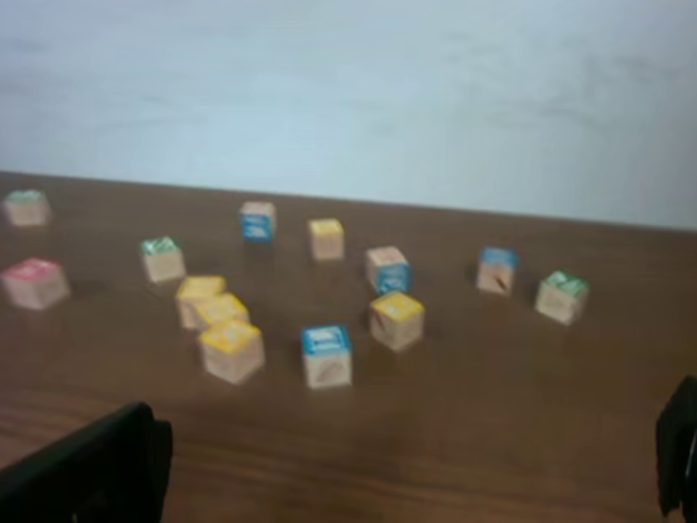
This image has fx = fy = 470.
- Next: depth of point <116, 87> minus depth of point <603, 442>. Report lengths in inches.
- 13.3 inches behind.
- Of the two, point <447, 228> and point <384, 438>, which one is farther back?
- The farther one is point <447, 228>.
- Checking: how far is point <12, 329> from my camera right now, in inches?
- Estimated at 15.9 inches.
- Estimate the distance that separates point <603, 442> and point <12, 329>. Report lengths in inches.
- approx 17.9 inches
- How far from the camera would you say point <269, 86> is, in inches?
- Its depth is about 23.0 inches.
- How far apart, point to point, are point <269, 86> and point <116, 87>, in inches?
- It's about 8.1 inches.
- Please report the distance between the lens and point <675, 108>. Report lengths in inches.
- Somewhere near 19.5 inches.
